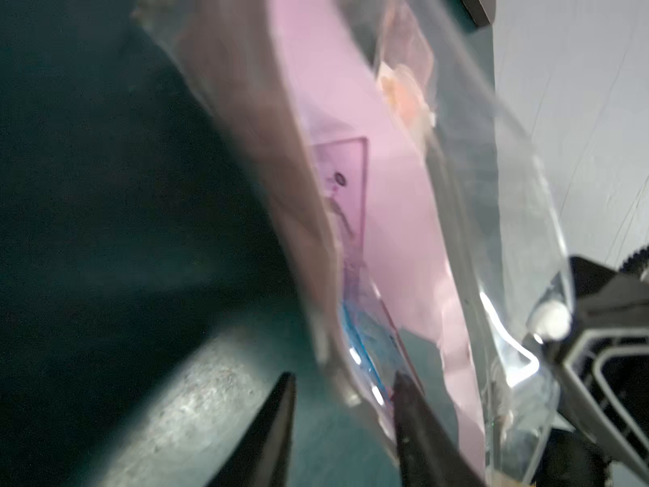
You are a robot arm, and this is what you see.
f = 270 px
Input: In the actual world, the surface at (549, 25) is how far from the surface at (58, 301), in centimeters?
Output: In the real scene, the surface at (549, 25) and the surface at (58, 301) are separated by 76.0 centimeters, point to point.
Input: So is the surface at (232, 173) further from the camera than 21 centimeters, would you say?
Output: No
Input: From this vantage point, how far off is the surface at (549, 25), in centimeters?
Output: From where the picture was taken, the surface at (549, 25) is about 47.9 centimeters away.
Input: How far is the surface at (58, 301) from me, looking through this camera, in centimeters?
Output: Seen from the camera, the surface at (58, 301) lies at a depth of 7.8 centimeters.
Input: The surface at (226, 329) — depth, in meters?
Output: Relative to the camera, the surface at (226, 329) sits at a depth of 0.112 meters.
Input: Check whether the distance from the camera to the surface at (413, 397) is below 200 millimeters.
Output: Yes
